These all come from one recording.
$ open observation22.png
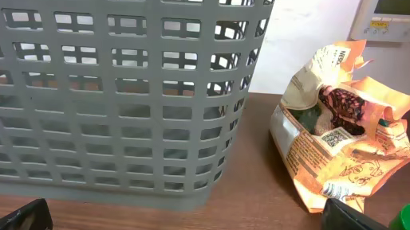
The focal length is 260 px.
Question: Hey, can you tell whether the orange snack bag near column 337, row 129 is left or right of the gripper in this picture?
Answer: Right

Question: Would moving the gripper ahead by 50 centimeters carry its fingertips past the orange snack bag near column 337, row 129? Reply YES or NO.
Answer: YES

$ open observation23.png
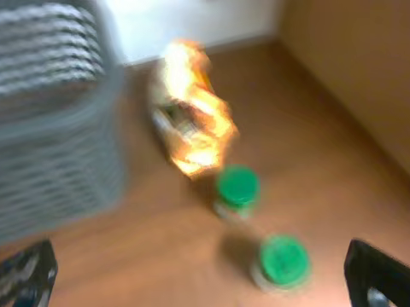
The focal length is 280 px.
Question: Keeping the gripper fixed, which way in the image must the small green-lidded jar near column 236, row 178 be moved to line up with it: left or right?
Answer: Left

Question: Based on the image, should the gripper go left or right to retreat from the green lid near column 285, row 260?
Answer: Left

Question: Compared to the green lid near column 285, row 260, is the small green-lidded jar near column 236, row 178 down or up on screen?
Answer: Up

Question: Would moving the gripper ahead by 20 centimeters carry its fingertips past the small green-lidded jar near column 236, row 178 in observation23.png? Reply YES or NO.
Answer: NO

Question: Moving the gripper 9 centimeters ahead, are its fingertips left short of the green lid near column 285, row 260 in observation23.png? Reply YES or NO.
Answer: YES

